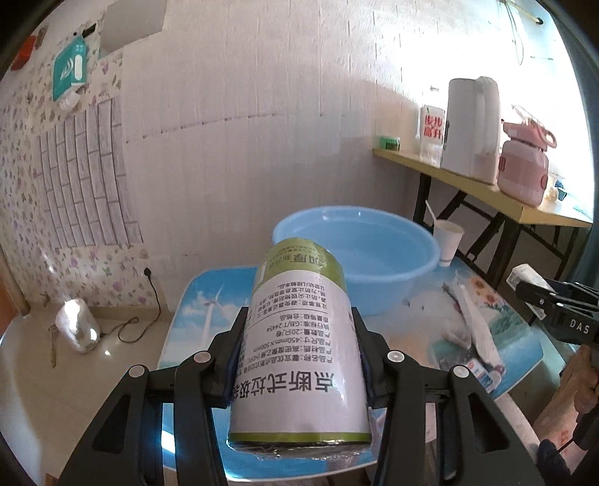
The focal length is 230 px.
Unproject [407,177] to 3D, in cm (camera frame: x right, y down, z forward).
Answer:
(40.7, -28.6, 77.0)

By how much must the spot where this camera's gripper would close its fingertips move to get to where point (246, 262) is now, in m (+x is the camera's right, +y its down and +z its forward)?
(-0.201, -0.001, 0.738)

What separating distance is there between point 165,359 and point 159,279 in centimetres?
75.5

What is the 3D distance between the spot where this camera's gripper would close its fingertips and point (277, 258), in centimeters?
4.3

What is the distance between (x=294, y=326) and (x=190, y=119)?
0.758 m

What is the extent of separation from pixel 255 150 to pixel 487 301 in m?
0.730

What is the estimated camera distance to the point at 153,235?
0.756m

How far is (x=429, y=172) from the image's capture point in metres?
0.440

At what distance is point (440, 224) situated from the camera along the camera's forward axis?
0.434 m

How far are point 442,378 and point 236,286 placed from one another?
35.5 cm

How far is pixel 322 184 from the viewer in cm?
75.4

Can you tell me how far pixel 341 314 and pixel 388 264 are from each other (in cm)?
35.4

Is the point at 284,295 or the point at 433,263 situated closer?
the point at 284,295

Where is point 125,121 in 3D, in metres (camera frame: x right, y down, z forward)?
(-0.599, -0.456, 0.524)

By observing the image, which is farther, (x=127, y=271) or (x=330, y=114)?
(x=127, y=271)

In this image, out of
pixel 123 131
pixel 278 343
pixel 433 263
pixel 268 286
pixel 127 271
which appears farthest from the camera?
pixel 127 271

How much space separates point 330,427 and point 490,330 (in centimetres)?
36.9

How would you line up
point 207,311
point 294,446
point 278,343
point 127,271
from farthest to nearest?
point 127,271, point 207,311, point 278,343, point 294,446

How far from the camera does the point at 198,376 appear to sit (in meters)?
0.062

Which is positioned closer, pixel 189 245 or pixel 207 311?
pixel 207 311

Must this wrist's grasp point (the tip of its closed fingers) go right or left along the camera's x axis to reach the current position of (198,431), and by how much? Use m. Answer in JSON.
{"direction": "left", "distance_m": 0.025}

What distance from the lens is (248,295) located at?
35.7 centimetres

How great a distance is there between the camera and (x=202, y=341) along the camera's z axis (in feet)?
0.891

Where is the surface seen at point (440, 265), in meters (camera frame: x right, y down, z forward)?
(0.304, 0.026, 0.428)

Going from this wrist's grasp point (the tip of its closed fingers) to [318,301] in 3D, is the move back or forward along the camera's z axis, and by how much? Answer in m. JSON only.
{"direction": "back", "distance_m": 0.046}

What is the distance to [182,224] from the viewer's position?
0.753 metres

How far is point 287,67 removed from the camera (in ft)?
1.766
